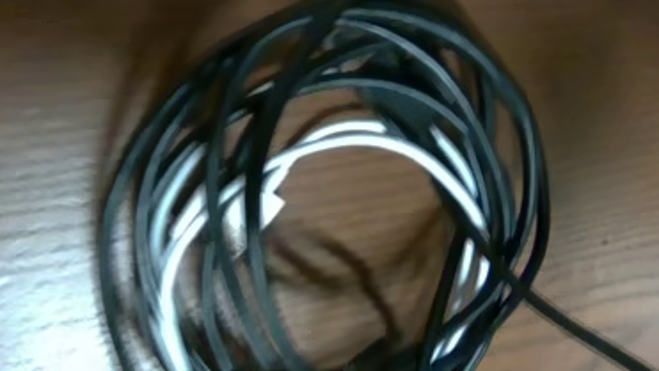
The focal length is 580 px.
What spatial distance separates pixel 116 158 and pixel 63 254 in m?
0.030

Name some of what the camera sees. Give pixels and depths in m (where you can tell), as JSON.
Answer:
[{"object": "white cable", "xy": [354, 141]}, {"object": "coil", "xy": [512, 176], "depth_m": 0.213}]

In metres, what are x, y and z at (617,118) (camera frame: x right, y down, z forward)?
(0.111, -0.026, 0.227)

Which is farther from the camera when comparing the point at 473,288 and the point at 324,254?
the point at 473,288

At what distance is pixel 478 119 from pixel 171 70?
96 millimetres

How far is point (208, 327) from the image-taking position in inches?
6.74

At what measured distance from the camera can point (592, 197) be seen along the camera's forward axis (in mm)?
234

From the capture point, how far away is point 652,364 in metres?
0.288

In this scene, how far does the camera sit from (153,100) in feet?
0.494

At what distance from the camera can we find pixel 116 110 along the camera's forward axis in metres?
0.147

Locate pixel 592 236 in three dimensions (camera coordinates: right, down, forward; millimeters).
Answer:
(108, 21, 241)

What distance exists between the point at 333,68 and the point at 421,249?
0.246 feet

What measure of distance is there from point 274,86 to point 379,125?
0.127ft

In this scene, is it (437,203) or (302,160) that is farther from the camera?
(437,203)

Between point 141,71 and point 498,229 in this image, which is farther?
point 498,229

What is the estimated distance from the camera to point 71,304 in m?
0.156

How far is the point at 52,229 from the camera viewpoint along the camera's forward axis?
14.8 cm

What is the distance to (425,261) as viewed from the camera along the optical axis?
0.206 meters
